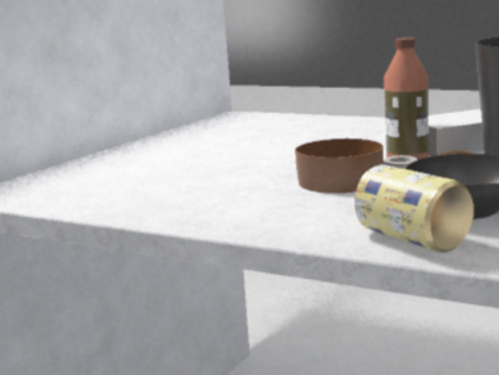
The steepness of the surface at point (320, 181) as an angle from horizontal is 85 deg.
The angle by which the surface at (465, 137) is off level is 90 deg.
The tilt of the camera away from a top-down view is 75 deg.
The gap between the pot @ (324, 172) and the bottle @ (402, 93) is 6.2 cm.
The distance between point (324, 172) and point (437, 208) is 27.4 cm.
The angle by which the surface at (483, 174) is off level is 54 deg.
